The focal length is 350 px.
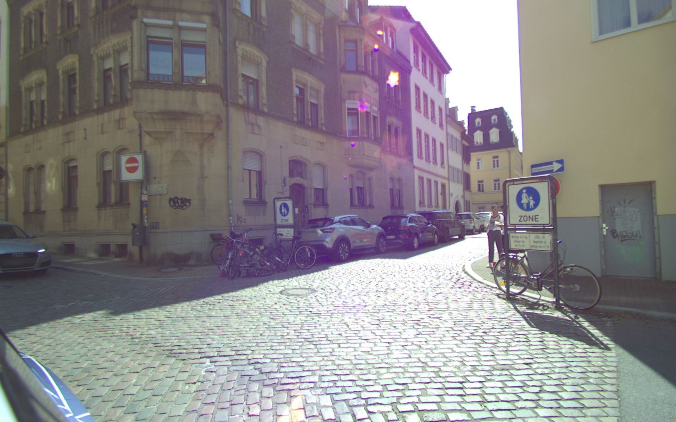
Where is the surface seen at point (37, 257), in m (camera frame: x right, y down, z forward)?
(-8.06, 1.28, 9.58)

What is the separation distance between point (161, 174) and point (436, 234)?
12195 mm

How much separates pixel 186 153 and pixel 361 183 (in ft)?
35.5

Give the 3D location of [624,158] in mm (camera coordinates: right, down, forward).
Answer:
(6181, -1055, 7457)

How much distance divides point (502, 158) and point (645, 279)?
40.0 m

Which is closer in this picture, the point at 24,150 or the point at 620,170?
the point at 620,170

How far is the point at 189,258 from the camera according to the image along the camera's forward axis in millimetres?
10991

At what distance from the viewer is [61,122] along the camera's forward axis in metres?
13.8

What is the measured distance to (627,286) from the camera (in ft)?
22.5

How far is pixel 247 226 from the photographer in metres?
12.9

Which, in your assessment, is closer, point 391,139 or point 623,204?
point 623,204

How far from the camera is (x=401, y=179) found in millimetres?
23664

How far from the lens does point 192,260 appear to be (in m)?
11.0

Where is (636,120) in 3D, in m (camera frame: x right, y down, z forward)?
(6.32, -1.81, 7.32)

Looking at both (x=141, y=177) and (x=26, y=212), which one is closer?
(x=141, y=177)

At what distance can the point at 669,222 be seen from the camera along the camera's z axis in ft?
23.0

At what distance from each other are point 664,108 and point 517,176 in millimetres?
41779

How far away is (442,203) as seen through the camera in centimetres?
3216

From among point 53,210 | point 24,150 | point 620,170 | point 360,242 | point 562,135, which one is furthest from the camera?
point 24,150

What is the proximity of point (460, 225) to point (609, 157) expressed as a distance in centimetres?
1722

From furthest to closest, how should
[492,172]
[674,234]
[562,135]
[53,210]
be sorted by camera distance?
[492,172]
[53,210]
[562,135]
[674,234]

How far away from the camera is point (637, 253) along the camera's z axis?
7.52m

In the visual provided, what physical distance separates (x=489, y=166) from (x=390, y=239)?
35.4 meters
